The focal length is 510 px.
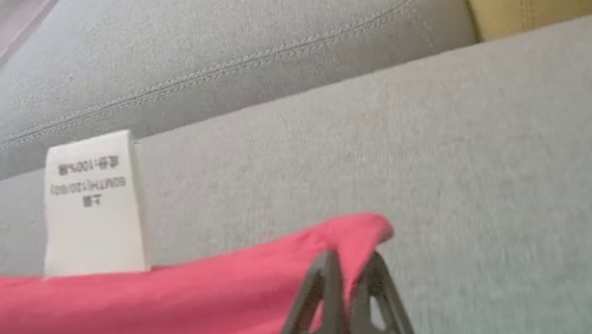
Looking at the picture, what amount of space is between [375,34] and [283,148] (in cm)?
22.0

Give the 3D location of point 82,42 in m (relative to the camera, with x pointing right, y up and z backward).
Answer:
(-0.224, 0.130, -0.578)

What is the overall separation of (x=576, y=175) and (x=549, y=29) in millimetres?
126

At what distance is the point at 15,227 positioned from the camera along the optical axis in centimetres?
30.9

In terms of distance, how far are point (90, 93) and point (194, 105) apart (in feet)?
0.370

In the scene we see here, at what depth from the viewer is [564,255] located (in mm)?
156

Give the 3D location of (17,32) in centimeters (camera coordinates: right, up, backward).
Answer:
(-115.9, 55.1, -229.9)

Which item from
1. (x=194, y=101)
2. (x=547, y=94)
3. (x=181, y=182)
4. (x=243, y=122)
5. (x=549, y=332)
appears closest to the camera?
(x=549, y=332)

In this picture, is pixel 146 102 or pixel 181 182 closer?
pixel 181 182

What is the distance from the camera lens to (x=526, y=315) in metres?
0.145

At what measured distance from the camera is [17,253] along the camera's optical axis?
0.925ft

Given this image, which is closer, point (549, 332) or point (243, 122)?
point (549, 332)

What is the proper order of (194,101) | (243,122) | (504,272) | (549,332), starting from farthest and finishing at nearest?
1. (194,101)
2. (243,122)
3. (504,272)
4. (549,332)

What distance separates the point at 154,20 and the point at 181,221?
0.355 m

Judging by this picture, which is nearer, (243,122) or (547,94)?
(547,94)

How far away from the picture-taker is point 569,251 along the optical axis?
0.513 ft

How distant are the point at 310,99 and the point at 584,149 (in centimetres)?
15.7

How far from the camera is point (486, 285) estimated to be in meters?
0.158

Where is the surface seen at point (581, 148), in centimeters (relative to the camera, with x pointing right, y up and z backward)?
(10.9, 0.7, -18.9)

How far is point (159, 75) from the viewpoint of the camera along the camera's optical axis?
0.498 metres

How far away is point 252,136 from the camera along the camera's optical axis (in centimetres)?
28.8

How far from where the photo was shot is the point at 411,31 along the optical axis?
0.448 meters

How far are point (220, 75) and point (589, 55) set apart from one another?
31.7 cm
